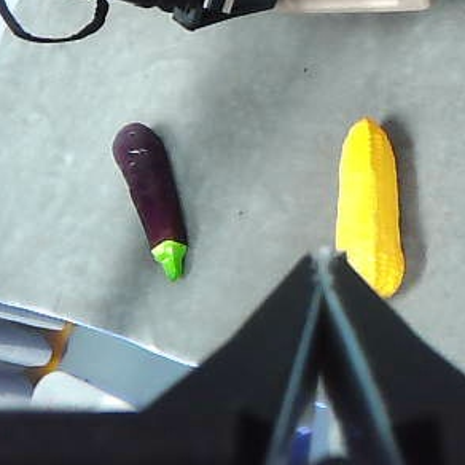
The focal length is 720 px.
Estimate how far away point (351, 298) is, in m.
0.11
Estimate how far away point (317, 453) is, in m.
0.33
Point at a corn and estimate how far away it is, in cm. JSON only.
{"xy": [368, 238], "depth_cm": 47.8}
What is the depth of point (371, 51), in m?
0.59
